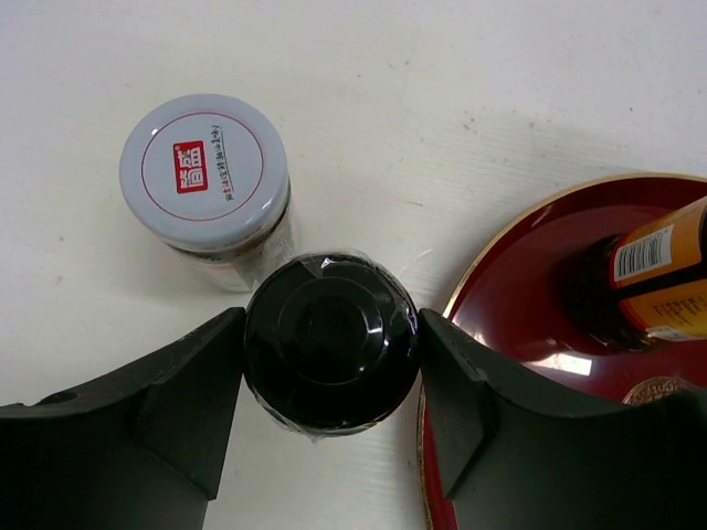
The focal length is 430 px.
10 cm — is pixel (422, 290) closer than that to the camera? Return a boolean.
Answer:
false
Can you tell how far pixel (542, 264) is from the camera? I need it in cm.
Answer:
Roughly 25.6 cm from the viewpoint.
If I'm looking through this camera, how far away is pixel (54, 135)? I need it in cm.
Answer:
It's roughly 25.8 cm from the lens.
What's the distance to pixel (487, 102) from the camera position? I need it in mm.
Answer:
I'd estimate 284 mm.
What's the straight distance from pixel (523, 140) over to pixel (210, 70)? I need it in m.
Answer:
It comes to 0.208 m.
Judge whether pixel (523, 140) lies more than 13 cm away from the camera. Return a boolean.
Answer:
true
